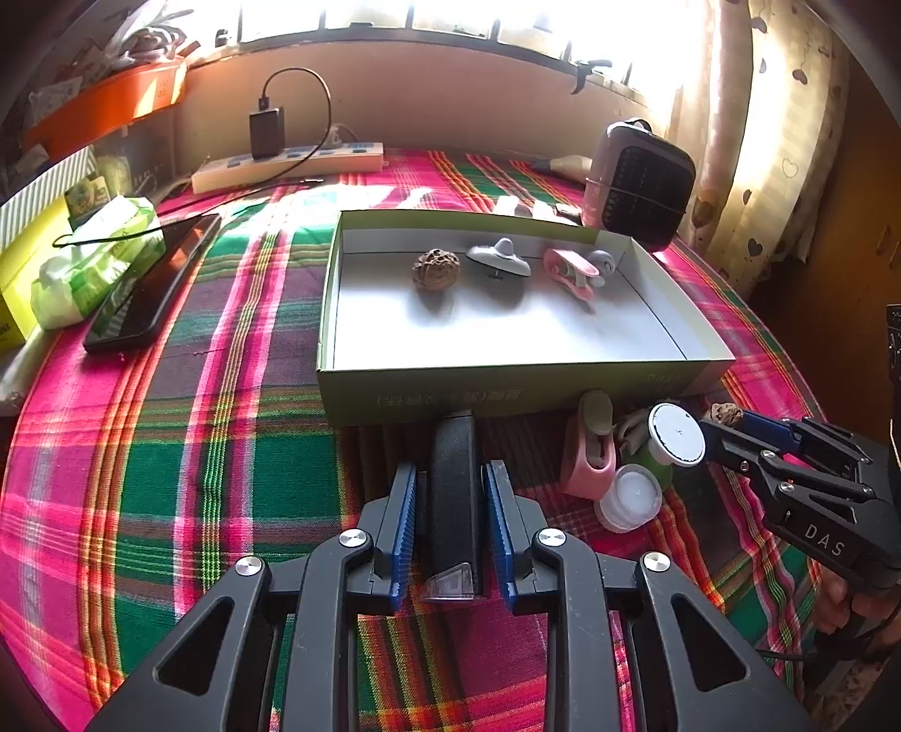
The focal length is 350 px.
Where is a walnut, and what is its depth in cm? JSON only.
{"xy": [435, 269], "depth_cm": 19.5}
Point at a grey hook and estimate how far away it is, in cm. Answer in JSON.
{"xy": [499, 257], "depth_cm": 21.1}
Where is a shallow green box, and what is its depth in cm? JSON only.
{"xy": [507, 388], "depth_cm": 14.2}
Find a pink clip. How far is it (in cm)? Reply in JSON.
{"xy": [588, 449], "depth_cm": 13.4}
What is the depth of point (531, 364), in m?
0.13
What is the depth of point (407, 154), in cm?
43.3
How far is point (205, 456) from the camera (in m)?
0.12
